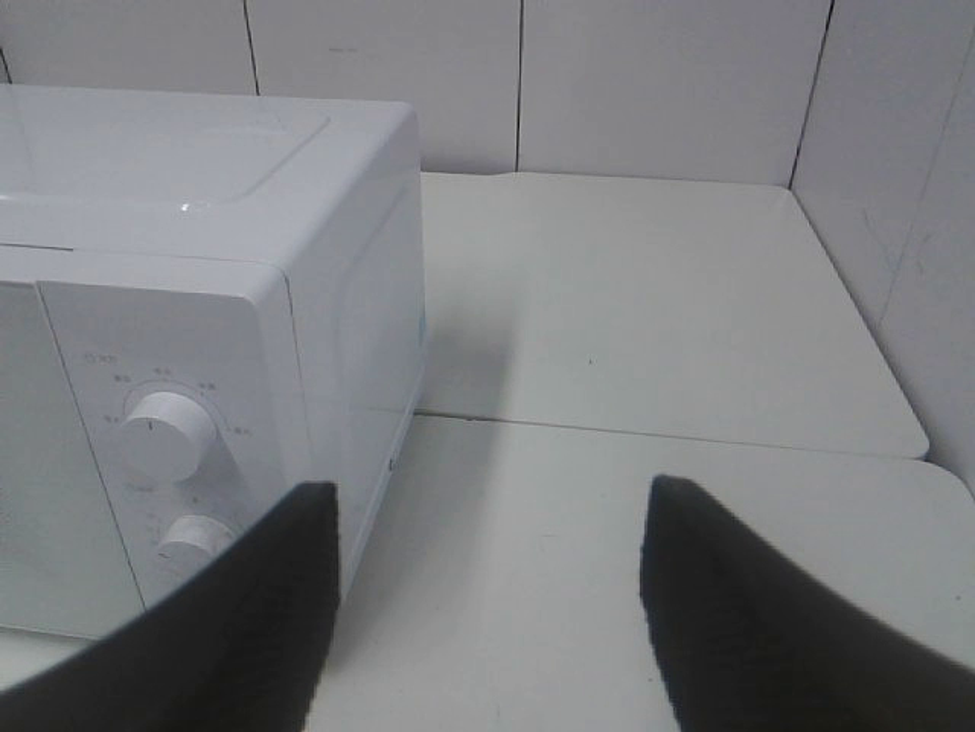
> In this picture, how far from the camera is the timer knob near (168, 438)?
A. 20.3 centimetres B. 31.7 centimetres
B
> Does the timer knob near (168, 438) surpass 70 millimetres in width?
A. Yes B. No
B
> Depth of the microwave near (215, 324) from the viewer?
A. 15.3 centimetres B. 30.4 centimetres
B
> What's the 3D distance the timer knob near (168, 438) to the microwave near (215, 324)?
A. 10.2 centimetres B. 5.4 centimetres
B
